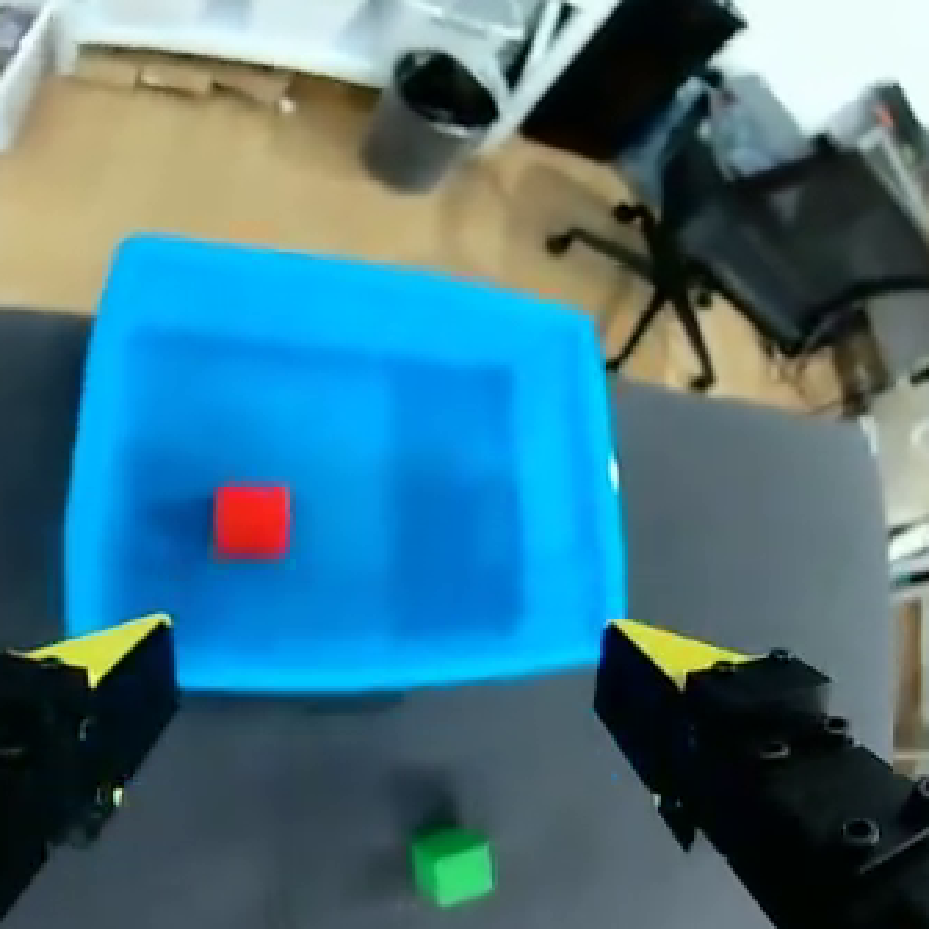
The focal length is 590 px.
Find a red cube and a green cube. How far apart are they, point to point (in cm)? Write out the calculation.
Red cube: pixel (250, 521), depth ~ 23.4 cm
Green cube: pixel (449, 866), depth ~ 21.5 cm
Offset across the image ~ 19.2 cm
Depth offset = 23.4 - 21.5 = 1.9 cm
Total distance = sqrt(offset across the image**2 + depth offset**2) = sqrt(19.2**2 + 1.9**2) = 19.3 cm
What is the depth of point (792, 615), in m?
0.382
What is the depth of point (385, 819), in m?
0.240
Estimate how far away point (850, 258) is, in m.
0.859
